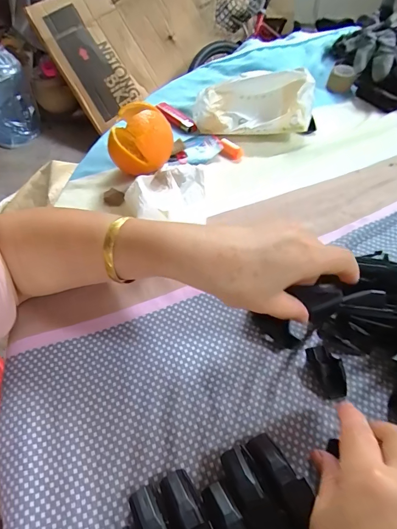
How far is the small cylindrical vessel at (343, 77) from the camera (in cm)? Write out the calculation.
Edges: (328, 78), (357, 78)
Actual span ≈ 4.4 cm
Span in the image = 357 - 328 = 29 px
Focal length ≈ 340 px
Distance from the camera = focal length * actual span / span in the image = 340 * 4.4 / 29 = 51.6 cm
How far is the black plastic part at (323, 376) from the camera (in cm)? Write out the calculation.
Edges: (318, 344), (336, 401)
Actual span ≈ 4.6 cm
Span in the image = sqrt((336 - 318)^2 + (401 - 344)^2) = 60 px
Distance from the camera = focal length * actual span / span in the image = 340 * 4.6 / 60 = 26.1 cm
